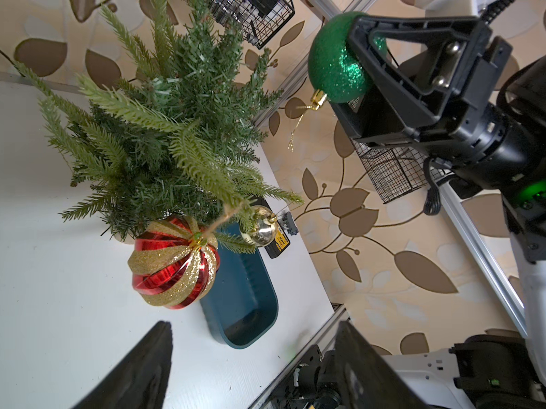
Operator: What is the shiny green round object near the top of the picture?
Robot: A glittery Christmas ornament
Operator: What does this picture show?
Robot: A black robot gripper holds a green bauble near a small artificial Christmas tree with other ornaments, beside a blue tray on a white table.
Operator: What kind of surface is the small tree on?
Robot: It is on a white tabletop.
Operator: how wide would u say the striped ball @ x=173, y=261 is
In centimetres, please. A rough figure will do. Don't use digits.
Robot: Seven centimetres.
